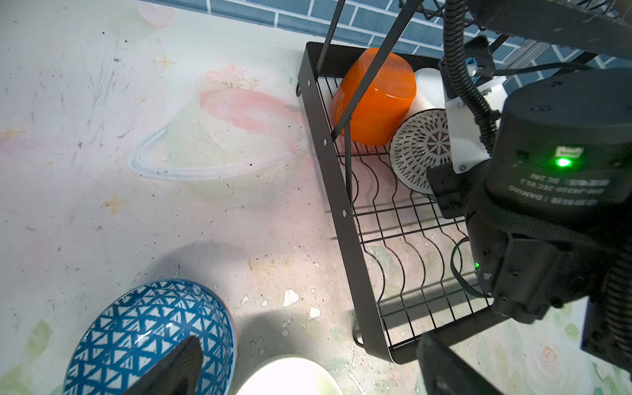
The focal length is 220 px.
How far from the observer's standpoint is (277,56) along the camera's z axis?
1.313ft

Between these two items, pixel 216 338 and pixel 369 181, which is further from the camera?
pixel 369 181

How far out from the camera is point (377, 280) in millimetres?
311

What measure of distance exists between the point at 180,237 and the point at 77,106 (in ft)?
0.686

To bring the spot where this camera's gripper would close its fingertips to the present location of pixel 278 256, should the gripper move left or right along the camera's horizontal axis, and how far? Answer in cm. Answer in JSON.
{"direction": "left", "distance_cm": 3.9}

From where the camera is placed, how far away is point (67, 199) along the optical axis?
24.7 centimetres

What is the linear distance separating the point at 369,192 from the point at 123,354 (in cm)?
33.6

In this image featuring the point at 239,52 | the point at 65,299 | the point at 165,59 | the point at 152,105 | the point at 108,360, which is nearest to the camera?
the point at 108,360

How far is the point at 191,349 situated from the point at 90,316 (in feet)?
0.735

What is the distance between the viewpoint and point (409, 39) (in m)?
0.501

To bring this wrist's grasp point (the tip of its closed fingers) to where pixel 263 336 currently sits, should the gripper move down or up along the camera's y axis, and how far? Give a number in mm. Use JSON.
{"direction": "down", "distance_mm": 84}

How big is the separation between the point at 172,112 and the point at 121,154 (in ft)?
0.278

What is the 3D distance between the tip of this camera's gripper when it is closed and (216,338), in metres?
0.158

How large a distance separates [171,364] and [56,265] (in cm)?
26.0

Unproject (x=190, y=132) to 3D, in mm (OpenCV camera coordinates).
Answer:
(-165, -103, 309)

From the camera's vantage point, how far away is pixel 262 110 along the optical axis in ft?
1.159

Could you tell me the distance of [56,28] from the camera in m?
0.305

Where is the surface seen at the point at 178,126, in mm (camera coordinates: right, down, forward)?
(-181, -110, 307)

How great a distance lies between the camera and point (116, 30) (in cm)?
32.9

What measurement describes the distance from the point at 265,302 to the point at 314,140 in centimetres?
22.4

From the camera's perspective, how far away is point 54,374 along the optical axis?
201mm

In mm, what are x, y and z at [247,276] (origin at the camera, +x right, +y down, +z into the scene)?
(-75, 75, 271)

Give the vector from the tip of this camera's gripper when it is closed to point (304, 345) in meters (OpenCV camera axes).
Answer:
(-0.005, 0.099, 0.169)

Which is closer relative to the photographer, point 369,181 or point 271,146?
point 271,146

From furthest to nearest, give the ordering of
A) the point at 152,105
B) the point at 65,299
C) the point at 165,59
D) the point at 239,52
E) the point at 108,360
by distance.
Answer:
the point at 239,52
the point at 165,59
the point at 152,105
the point at 65,299
the point at 108,360

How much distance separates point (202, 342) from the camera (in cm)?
21.4

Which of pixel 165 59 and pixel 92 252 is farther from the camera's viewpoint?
pixel 165 59
